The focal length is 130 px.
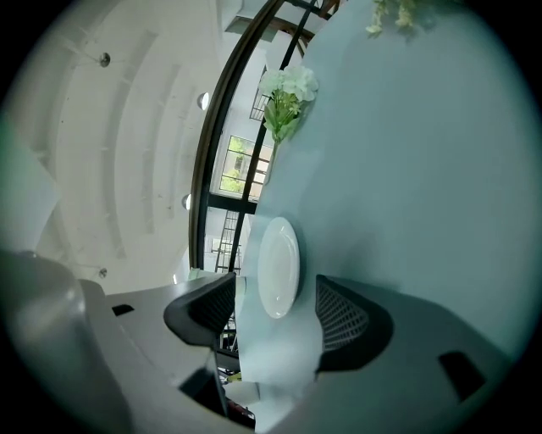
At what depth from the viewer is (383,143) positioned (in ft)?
0.228

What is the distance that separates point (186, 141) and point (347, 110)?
18.828ft

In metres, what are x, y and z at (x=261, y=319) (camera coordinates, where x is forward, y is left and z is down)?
(0.219, 0.022, 0.218)

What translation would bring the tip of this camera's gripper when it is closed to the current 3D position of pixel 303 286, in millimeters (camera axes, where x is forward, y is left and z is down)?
(24, -42, 28)

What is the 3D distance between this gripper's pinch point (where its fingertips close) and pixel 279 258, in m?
0.096

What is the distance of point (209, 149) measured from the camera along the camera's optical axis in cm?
44.4

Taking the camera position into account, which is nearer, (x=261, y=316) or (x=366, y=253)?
(x=366, y=253)

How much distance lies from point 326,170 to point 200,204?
53.6 cm

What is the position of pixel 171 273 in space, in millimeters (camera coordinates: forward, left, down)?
(2938, 2901, 1706)

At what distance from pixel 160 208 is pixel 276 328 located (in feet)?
17.091

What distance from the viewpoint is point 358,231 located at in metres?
0.084

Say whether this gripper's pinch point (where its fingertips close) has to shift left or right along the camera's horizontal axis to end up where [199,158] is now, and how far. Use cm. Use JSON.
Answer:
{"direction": "left", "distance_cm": 27.9}

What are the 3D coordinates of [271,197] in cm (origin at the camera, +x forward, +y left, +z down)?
(30.0, 0.2, -3.8)

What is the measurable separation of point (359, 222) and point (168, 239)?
528.4cm

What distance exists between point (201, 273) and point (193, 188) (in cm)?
33.4

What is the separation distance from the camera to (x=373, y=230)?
7.4cm

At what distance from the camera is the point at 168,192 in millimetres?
3878

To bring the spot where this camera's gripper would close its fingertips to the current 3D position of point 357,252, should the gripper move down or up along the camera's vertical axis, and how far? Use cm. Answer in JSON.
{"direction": "up", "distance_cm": 2.5}

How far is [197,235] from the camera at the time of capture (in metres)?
0.561

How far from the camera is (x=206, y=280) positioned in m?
0.072

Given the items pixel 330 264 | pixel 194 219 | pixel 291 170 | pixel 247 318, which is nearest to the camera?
pixel 330 264

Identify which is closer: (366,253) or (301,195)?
(366,253)

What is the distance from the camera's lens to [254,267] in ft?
1.098

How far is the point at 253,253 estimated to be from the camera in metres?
0.365

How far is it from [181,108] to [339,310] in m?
5.517

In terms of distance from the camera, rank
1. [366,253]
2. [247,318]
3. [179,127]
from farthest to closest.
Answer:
[179,127] → [247,318] → [366,253]

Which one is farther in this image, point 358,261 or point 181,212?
point 181,212
